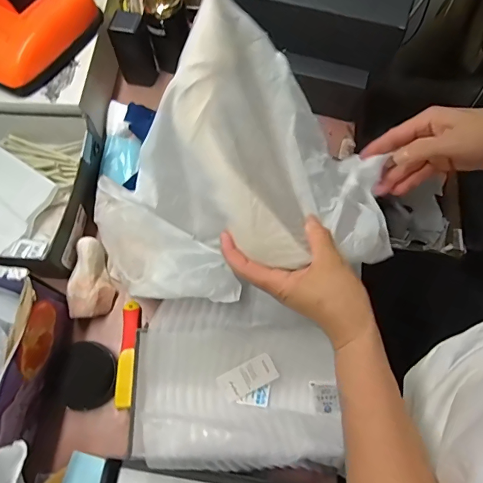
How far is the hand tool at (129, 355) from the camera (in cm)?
59.3
